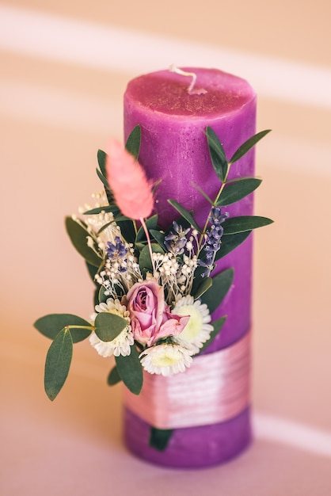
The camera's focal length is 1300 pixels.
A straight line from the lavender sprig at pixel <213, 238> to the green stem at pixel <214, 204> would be 18 mm long.
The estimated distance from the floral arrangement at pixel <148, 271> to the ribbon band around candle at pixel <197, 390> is 86 mm.
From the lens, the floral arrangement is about 658 mm away.
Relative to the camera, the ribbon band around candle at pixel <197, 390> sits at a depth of 707 mm.
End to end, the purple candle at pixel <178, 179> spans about 204 mm.
